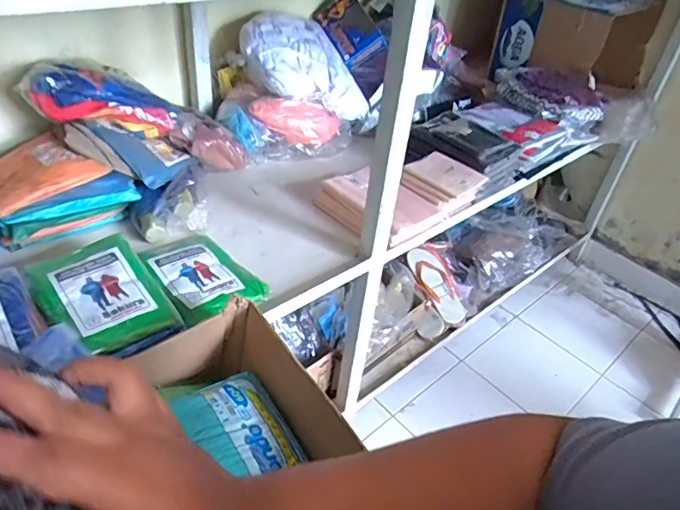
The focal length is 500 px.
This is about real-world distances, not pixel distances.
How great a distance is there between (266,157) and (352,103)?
253 mm

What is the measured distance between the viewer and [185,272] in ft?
2.668

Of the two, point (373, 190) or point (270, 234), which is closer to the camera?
point (373, 190)

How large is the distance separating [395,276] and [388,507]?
3.554 ft

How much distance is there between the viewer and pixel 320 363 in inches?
44.39

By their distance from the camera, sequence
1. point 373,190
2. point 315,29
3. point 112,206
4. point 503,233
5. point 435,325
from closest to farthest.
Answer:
point 373,190 < point 112,206 < point 315,29 < point 435,325 < point 503,233

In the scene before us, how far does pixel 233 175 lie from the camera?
110.5cm

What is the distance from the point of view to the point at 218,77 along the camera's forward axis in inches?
47.13

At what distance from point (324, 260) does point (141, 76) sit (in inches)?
23.74

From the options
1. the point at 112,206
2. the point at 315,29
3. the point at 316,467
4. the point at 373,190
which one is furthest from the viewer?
the point at 315,29

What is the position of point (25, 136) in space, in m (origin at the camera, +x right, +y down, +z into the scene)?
(-0.627, -0.235, 1.003)

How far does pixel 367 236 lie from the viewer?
87.5cm

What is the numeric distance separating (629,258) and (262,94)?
155.3 centimetres

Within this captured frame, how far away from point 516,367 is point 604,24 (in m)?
1.010

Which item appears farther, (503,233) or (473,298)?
(503,233)

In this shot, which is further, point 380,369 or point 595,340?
point 595,340

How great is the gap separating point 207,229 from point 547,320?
4.267ft

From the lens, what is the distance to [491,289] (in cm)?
159.6

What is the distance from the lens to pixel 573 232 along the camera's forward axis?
1839mm

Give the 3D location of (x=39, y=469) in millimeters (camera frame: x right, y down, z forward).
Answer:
(-127, 91, 213)

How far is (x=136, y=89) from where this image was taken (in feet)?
3.097

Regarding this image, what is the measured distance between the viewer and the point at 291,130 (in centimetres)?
115.1

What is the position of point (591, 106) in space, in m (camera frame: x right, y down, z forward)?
(0.649, -0.384, 1.296)
